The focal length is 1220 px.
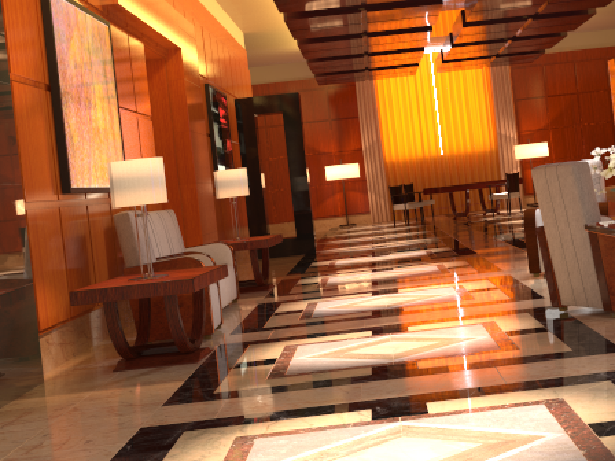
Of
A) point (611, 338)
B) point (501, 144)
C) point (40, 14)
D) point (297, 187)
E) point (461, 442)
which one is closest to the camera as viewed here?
point (461, 442)

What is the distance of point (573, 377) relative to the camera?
17.6 ft

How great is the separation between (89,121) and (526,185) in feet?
71.7

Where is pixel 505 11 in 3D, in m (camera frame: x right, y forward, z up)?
(2.92, 17.67, 3.23)

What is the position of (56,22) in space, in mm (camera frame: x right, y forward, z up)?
(-1752, 8737, 1467)

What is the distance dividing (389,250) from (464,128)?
43.7 ft

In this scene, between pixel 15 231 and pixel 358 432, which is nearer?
pixel 358 432

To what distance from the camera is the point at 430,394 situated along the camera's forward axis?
17.8 feet

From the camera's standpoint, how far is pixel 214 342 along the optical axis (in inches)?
335

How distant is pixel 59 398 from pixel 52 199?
1975mm

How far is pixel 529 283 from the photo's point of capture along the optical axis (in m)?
9.97

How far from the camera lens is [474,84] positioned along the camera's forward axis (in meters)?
30.0

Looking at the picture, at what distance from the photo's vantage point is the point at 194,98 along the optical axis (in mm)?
14582

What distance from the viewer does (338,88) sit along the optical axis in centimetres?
3025

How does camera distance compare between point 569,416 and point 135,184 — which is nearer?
point 569,416

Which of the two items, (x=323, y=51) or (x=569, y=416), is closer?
(x=569, y=416)

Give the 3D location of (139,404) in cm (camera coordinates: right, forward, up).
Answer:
(-83, 621, -86)

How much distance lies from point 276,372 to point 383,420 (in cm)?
179

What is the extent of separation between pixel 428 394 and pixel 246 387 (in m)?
1.22

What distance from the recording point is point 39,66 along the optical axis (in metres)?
8.35

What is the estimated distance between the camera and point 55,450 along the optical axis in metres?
5.25

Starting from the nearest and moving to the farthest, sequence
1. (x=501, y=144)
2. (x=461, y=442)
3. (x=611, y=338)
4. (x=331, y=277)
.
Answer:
(x=461, y=442), (x=611, y=338), (x=331, y=277), (x=501, y=144)

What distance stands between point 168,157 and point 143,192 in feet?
21.5
